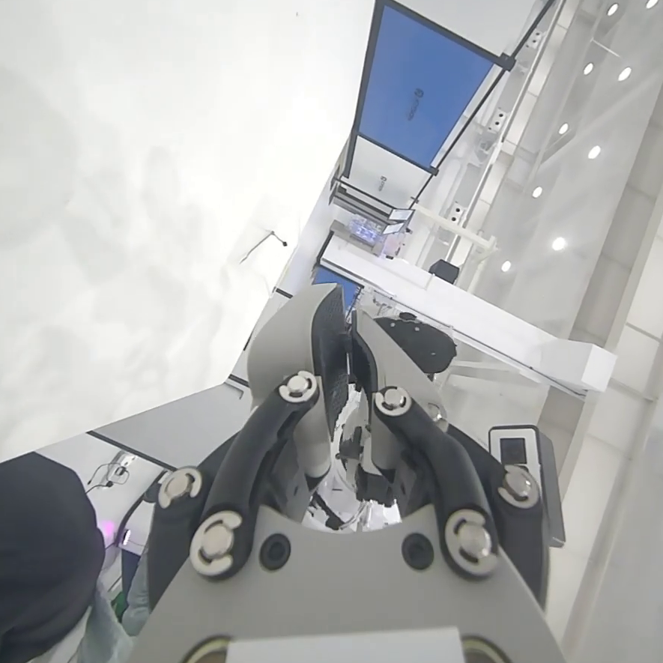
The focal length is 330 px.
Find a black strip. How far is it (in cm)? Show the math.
Pixel: (480, 51)
Edges: (386, 3), (510, 64)
Apparent size = sqrt((510 - 386)^2 + (64 - 3)^2) = 138 px
Real size: about 94.4 cm
Depth = focal length * real size / apparent size = 330 * 94.4 / 138 = 225.7 cm
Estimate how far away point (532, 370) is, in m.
5.149
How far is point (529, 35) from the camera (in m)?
2.136
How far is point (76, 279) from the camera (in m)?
0.175
